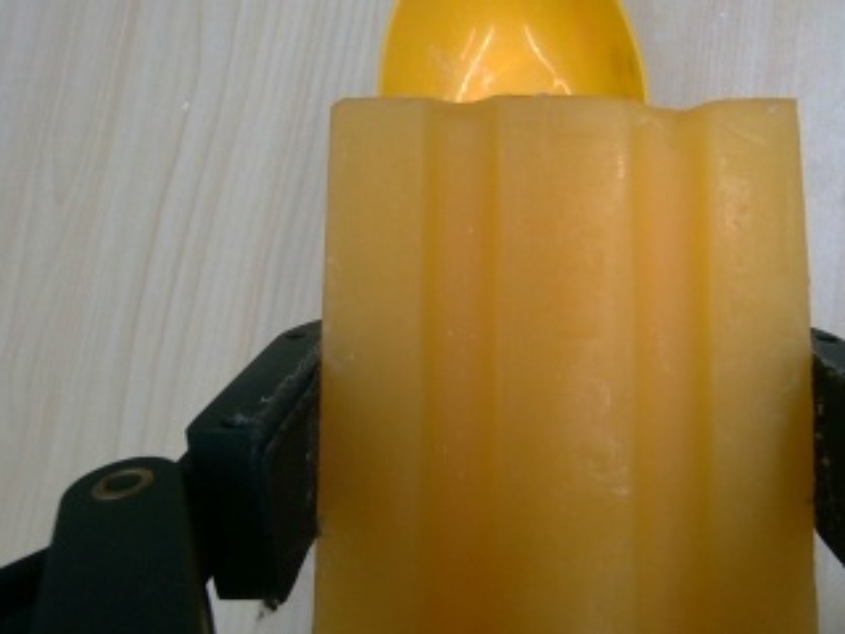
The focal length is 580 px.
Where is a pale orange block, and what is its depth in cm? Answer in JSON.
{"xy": [563, 384], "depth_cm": 7.4}
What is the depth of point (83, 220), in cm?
24.6
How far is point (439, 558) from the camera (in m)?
0.075
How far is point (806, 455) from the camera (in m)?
0.077
